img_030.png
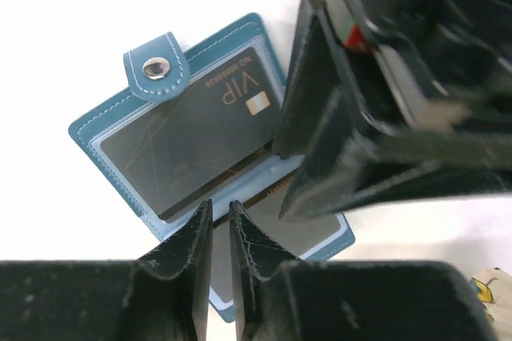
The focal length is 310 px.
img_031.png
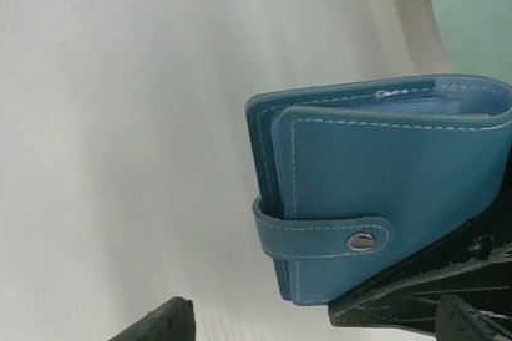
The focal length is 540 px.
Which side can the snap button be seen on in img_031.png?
right
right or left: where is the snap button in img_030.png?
left
